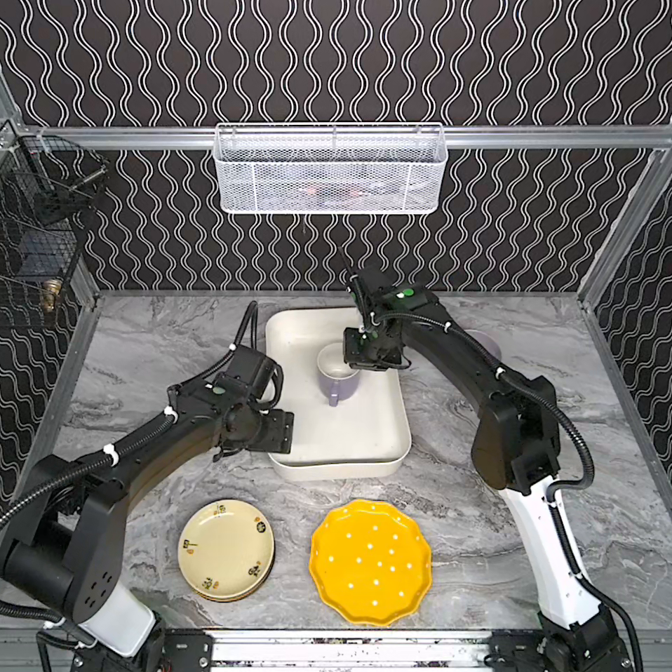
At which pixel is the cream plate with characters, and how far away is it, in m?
(223, 534), 0.855 m
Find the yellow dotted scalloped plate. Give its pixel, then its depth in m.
(375, 544), 0.859 m
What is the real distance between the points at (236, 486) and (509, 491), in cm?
48.0
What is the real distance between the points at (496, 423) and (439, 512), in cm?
36.6
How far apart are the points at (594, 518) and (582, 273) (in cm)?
58.0
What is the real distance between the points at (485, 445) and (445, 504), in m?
0.327
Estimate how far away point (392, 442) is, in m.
0.988
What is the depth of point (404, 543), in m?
0.858
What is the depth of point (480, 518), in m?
0.896
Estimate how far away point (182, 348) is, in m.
1.132
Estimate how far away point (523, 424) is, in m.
0.657
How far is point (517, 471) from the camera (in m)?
0.626
